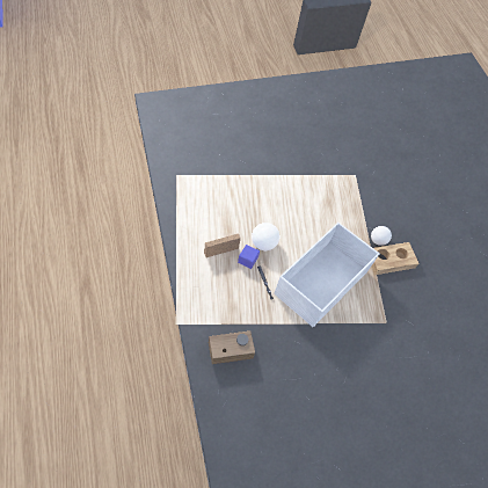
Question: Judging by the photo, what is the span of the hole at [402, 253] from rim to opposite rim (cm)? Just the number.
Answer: 2.6

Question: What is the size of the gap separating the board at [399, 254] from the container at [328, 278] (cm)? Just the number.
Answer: 1.2

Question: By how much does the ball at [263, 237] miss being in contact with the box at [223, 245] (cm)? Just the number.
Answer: 2.6

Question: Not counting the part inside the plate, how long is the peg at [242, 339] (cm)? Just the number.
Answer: 0.7

